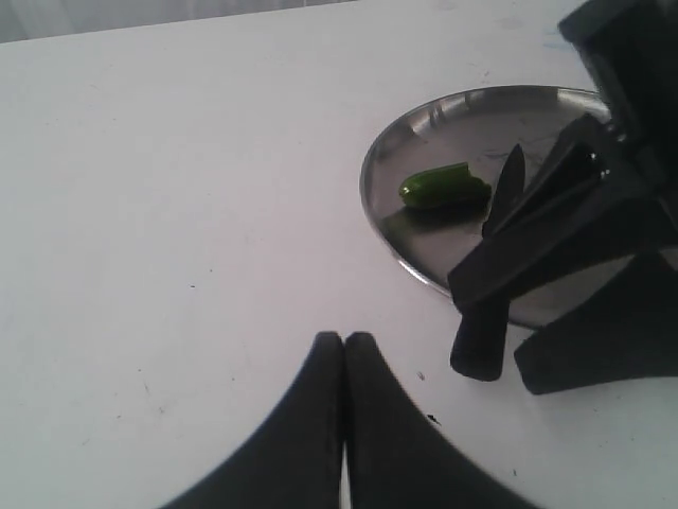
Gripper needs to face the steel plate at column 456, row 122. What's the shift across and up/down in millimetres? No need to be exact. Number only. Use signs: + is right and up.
(96, 4)
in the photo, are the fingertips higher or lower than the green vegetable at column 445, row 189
lower
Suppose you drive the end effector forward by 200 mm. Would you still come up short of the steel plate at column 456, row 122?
yes
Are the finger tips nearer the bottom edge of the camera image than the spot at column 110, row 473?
no
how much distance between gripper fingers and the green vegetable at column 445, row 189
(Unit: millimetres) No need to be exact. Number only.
244
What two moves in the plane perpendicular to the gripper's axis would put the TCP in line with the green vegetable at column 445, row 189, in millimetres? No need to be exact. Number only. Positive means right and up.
(70, -24)
